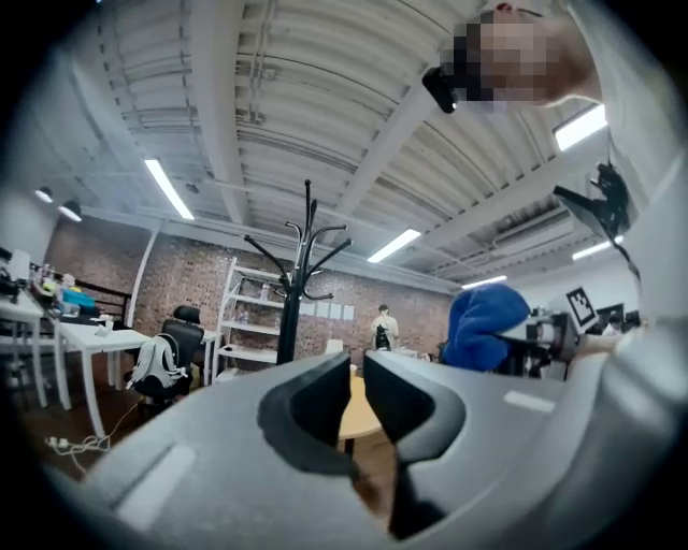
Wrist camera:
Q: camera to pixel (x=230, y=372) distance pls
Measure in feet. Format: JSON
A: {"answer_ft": 6.2}
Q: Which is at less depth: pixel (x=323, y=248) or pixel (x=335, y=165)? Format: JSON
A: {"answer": "pixel (x=335, y=165)"}
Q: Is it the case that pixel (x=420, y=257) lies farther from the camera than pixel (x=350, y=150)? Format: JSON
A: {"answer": true}
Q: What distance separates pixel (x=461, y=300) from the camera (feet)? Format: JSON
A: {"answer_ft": 0.7}
